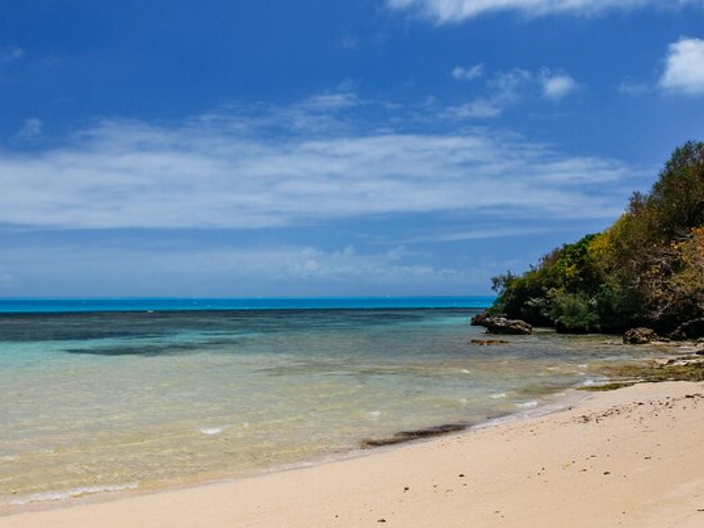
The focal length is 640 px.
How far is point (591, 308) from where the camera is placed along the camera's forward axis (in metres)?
51.0

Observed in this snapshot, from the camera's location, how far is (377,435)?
1383cm

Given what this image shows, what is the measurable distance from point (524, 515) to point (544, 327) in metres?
55.3

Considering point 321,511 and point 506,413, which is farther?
point 506,413

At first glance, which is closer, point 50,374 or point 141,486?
point 141,486

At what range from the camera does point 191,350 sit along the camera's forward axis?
129 feet

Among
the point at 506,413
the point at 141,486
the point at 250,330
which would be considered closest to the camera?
the point at 141,486

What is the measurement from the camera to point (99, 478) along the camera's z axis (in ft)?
35.4

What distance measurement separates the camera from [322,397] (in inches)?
758

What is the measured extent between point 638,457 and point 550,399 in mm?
8869

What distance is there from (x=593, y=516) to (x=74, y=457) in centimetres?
956

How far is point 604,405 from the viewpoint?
51.3 ft

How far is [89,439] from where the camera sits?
45.1 ft

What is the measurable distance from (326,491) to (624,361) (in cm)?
2225

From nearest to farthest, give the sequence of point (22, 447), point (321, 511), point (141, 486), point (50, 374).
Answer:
point (321, 511), point (141, 486), point (22, 447), point (50, 374)

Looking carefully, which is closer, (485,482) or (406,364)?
(485,482)

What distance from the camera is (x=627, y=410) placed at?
13.9m

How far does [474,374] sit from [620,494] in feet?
55.8

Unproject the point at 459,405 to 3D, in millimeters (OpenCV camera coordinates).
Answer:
(2937, 3874, 17478)

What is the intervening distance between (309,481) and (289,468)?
1.70 meters

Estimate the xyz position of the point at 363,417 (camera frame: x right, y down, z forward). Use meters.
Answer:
(0.28, 3.83, 15.98)

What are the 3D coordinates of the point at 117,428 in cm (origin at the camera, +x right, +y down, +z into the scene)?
(-542, 381, 1486)

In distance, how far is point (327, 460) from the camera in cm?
1176
